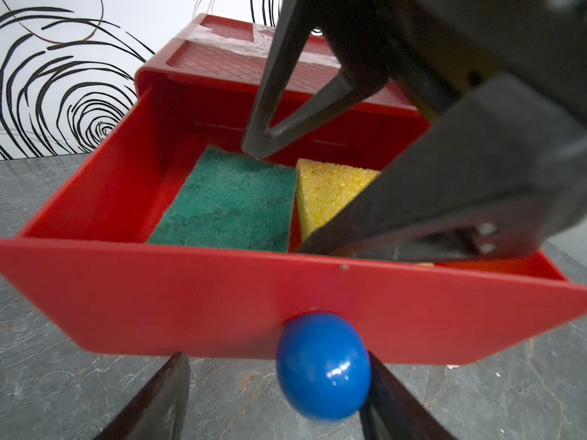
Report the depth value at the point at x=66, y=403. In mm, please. 188 mm
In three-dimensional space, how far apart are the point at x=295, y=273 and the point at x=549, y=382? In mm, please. 416 mm
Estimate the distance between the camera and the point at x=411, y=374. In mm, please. 281 mm
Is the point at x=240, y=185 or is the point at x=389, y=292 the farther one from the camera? the point at x=240, y=185
